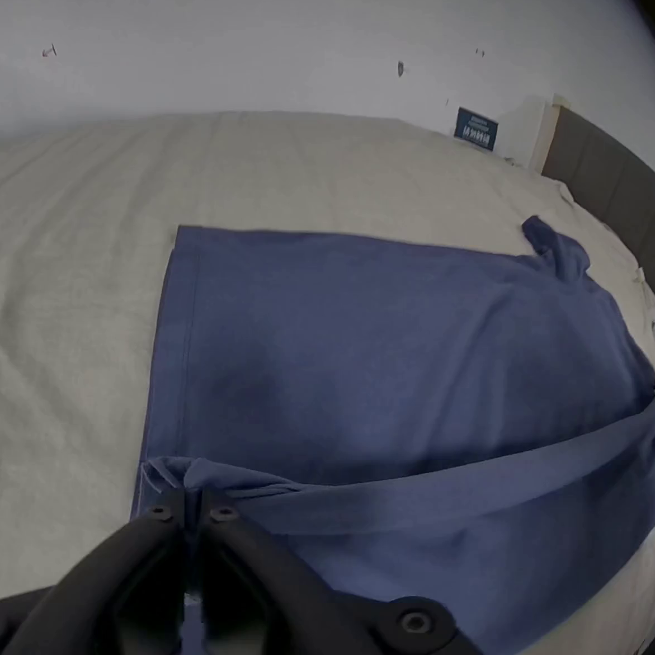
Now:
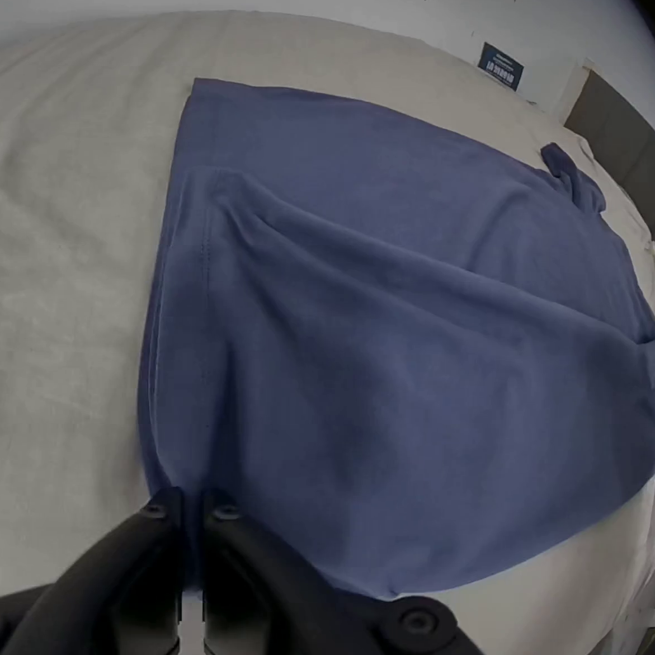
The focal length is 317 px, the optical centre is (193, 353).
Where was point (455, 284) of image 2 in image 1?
[417, 448]
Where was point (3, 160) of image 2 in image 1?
[2, 308]
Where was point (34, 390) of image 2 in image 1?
[40, 556]
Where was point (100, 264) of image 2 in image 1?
[91, 449]
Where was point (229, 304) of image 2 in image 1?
hidden
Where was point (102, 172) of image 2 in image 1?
[91, 342]
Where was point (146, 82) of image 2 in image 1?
[134, 223]
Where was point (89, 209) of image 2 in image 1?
[80, 386]
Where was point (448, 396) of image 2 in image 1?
[403, 555]
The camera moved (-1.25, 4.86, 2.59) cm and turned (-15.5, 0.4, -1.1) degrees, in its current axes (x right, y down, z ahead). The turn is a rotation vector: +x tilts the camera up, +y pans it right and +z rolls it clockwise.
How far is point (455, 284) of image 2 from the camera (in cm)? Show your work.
In image 1: (417, 448)
Lens distortion: too large to triangulate
Depth by eye ≈ 12.0 cm
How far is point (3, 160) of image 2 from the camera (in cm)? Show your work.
In image 1: (2, 308)
Lens distortion: too large to triangulate
Depth by eye ≈ 19.0 cm
